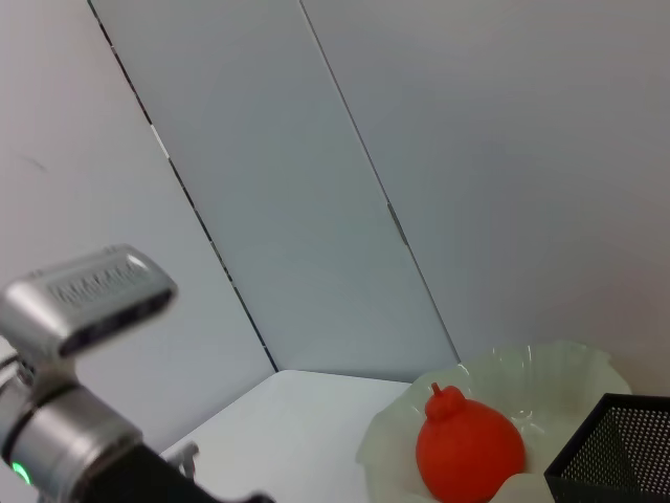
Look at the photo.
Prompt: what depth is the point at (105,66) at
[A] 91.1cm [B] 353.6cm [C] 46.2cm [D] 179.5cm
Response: A

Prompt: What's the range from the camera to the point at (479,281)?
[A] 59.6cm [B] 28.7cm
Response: A

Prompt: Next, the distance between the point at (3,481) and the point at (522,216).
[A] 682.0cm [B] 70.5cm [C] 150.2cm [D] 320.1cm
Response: B

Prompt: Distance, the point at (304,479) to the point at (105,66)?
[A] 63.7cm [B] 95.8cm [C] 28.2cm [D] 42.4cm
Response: A

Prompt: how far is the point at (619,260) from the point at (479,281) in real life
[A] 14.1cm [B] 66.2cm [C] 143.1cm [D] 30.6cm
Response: A

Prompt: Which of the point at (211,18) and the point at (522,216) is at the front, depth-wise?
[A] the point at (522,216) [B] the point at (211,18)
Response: A

